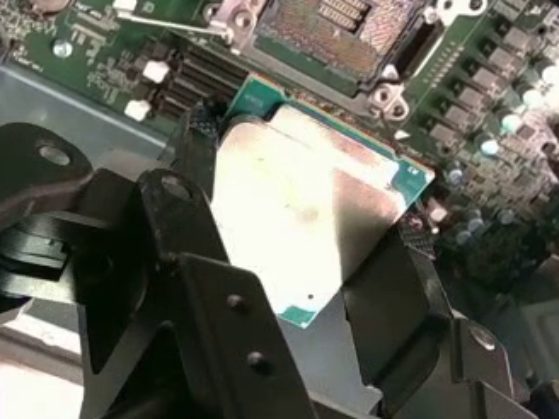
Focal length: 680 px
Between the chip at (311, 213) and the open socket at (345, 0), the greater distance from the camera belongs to the open socket.
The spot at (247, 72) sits 0.302 metres from the camera.
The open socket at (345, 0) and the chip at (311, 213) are 0.164 metres apart.
